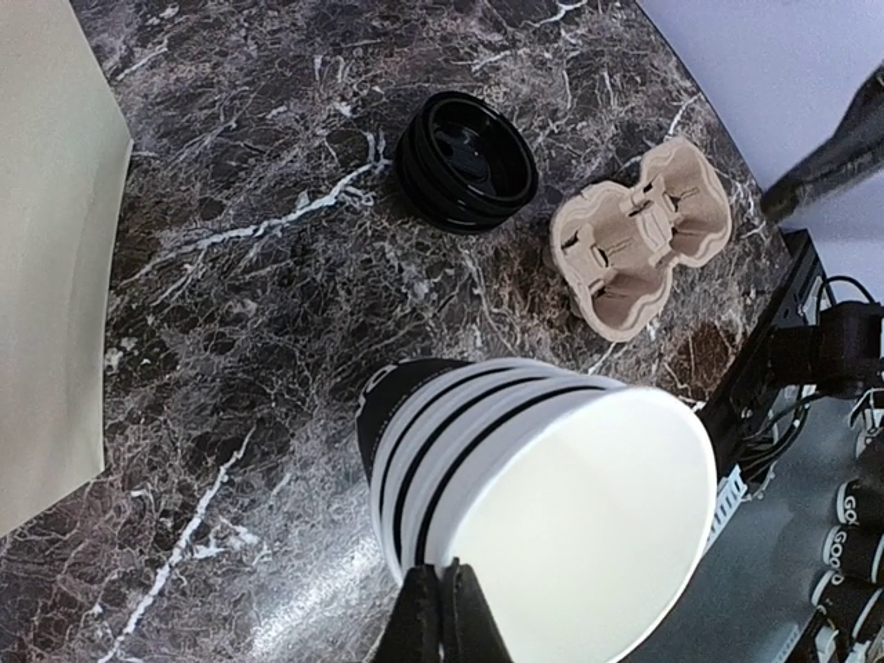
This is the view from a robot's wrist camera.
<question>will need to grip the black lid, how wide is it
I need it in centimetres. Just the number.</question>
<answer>8.1</answer>
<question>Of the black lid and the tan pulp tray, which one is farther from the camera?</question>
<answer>tan pulp tray</answer>
